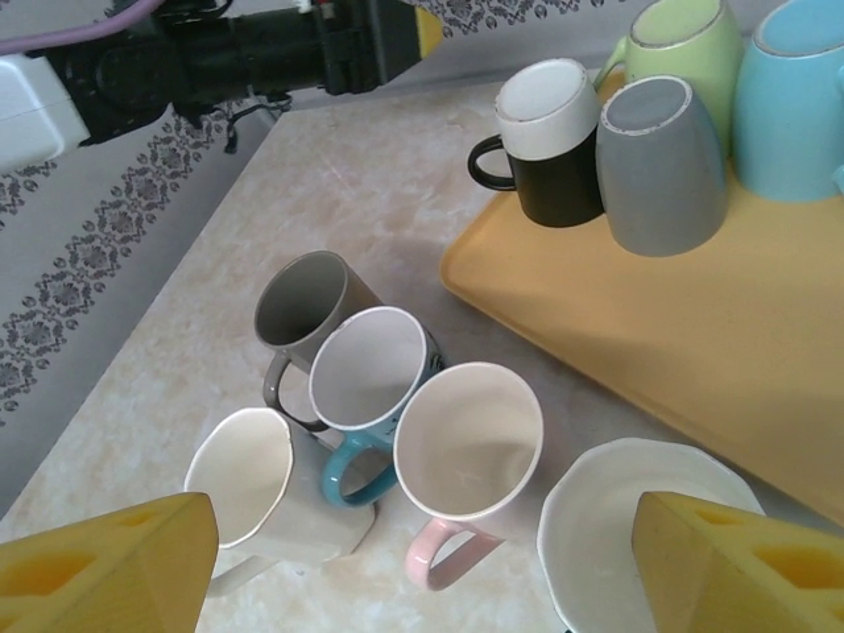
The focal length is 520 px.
Q: Does nudging the light blue mug near (798, 106) on its left side, as the camera sees it, move it closer or farther, relative to the scallop-rimmed mug near (588, 534)?
A: farther
Q: If the gripper needs to reach the light blue mug near (798, 106), does it go right or left from the camera's viewpoint?
A: right
Q: The green mug near (673, 46) would vanish from the frame earliest under a pan in which direction, right or left?
A: left
Q: Treating the picture as a map oriented with north at the top, which is further south: the scallop-rimmed mug near (588, 534) or the black mug near (547, 145)?
A: the scallop-rimmed mug
